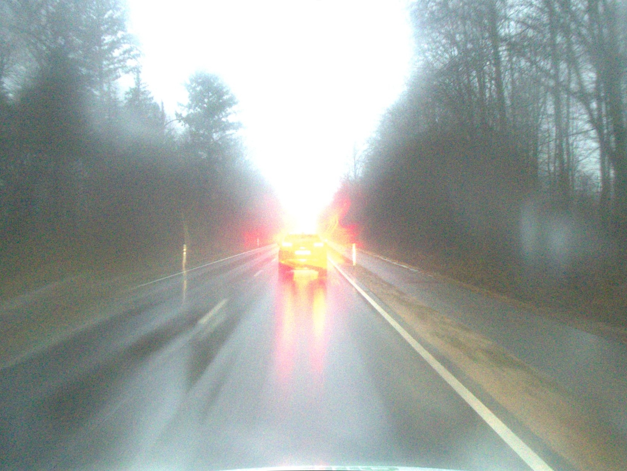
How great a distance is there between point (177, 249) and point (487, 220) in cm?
1742

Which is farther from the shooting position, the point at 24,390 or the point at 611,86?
the point at 611,86

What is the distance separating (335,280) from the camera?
21.6m

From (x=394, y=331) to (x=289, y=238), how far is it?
37.7 feet

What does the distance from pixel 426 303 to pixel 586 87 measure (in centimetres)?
1215

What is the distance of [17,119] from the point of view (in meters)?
23.4

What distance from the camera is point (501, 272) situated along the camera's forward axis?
1135 inches

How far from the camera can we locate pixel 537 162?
27.5m

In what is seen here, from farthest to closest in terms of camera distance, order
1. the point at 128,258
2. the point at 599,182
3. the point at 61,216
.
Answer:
the point at 128,258
the point at 61,216
the point at 599,182

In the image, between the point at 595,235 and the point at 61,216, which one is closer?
the point at 595,235

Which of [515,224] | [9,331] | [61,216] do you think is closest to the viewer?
[9,331]

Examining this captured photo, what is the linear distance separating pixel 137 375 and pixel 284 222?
48.9ft

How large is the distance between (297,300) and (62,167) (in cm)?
1535

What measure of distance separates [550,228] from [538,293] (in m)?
5.14

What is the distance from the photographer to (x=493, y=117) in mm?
29605

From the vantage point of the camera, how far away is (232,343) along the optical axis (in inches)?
337

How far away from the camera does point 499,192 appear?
3573 cm

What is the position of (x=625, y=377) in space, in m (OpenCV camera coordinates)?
(3.72, 1.61, 7.54)

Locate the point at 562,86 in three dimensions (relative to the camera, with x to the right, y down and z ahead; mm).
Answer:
(8798, -5012, 22244)

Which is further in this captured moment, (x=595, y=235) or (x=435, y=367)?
(x=595, y=235)

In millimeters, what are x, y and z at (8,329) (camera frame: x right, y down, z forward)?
(-5223, 1535, 10878)

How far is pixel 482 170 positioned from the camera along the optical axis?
41.6 meters

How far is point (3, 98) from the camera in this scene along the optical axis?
23.7 meters
